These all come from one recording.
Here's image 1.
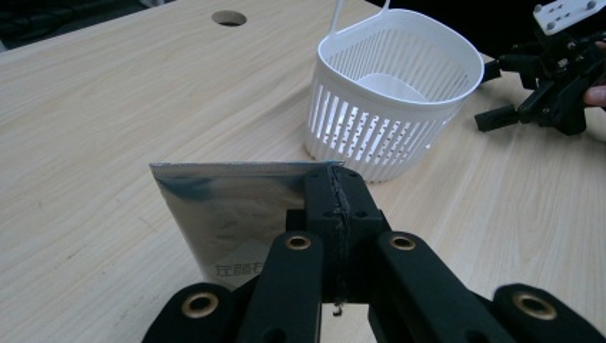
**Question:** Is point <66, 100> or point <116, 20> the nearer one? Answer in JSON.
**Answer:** {"estimate": "point <66, 100>"}

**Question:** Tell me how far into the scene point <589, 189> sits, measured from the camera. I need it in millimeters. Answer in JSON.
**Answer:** {"estimate_mm": 338}

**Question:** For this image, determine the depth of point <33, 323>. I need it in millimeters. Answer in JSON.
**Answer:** {"estimate_mm": 182}

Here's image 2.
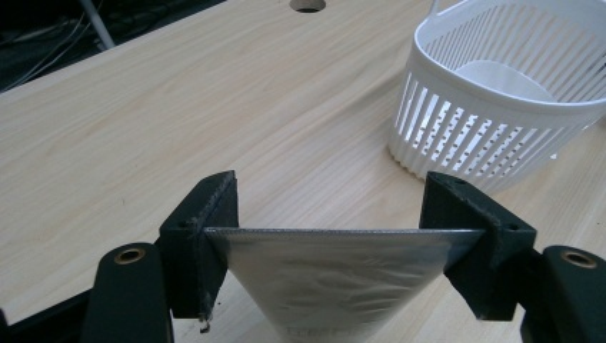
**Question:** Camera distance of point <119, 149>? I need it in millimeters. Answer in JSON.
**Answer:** {"estimate_mm": 266}

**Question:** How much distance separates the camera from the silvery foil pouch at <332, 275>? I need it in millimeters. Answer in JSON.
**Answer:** {"estimate_mm": 71}

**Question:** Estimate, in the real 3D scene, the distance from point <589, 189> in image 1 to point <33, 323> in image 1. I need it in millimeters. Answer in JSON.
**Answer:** {"estimate_mm": 504}

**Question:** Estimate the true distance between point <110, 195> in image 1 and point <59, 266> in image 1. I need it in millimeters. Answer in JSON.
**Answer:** {"estimate_mm": 60}

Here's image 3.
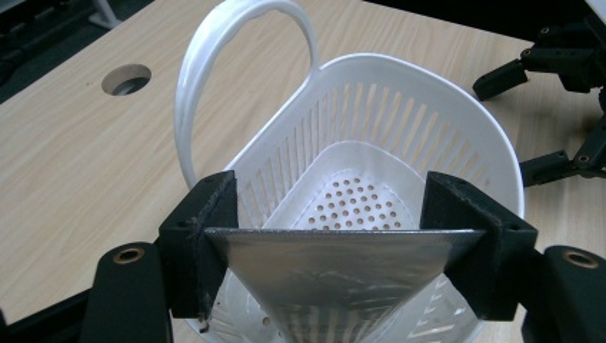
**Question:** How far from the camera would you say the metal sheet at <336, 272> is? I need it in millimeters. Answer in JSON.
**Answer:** {"estimate_mm": 73}

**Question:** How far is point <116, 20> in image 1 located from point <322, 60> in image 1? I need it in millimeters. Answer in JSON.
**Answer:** {"estimate_mm": 329}

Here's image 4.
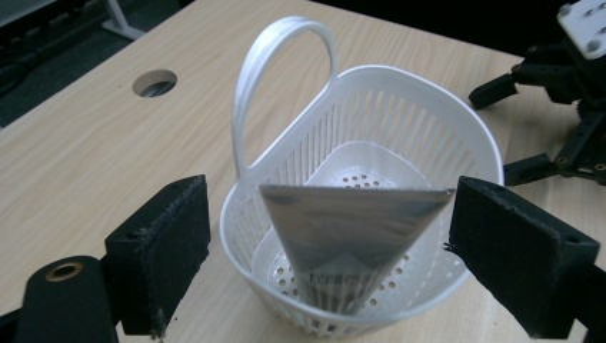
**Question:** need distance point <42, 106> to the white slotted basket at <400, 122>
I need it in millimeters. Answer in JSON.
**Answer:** {"estimate_mm": 368}

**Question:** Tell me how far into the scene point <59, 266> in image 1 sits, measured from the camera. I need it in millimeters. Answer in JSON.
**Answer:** {"estimate_mm": 203}

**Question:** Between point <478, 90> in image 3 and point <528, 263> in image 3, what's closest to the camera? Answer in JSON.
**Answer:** {"estimate": "point <528, 263> in image 3"}

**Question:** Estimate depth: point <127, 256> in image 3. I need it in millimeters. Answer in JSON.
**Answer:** {"estimate_mm": 67}

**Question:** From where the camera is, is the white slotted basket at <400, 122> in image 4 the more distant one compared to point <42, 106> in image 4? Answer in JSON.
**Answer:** {"estimate": false}

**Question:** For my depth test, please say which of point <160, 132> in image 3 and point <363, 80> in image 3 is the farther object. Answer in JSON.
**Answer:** {"estimate": "point <160, 132> in image 3"}

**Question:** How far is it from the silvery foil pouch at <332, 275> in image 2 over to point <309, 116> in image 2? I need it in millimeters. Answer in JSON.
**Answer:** {"estimate_mm": 233}

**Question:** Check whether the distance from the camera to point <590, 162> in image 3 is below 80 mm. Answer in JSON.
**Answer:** {"estimate": false}

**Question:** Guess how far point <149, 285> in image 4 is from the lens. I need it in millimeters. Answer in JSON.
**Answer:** {"estimate_mm": 64}

